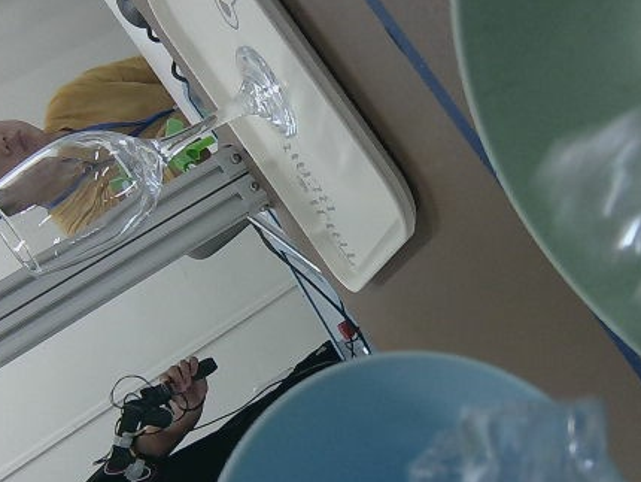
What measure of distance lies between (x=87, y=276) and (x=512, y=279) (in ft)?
1.398

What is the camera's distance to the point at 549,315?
0.320 meters

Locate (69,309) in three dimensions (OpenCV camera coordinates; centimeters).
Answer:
(-22.4, 6.2, 63.1)

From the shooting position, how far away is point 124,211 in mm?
456

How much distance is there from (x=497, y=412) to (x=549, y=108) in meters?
0.076

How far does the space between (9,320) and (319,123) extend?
1.161 feet

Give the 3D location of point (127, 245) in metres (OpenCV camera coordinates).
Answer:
(-0.175, 0.004, 0.642)

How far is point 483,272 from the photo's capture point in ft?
1.169

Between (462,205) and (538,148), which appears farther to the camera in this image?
(462,205)

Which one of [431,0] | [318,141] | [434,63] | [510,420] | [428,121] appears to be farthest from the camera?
[318,141]

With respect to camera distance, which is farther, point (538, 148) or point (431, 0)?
point (431, 0)

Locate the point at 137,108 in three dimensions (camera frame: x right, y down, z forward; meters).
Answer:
(-0.399, -0.290, 1.566)

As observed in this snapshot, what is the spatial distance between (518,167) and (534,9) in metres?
0.037

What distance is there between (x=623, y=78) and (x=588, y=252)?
0.144 feet

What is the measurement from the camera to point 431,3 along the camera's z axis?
264mm

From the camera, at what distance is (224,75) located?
1.883 ft

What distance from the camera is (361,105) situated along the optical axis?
374 millimetres

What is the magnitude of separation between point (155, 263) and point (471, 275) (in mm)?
362

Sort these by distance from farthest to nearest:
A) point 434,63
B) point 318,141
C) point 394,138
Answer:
1. point 318,141
2. point 394,138
3. point 434,63

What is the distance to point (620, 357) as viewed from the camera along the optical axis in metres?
0.284

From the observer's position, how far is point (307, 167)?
51.5 centimetres

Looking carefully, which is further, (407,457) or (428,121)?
(428,121)

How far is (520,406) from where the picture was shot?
16.1 cm
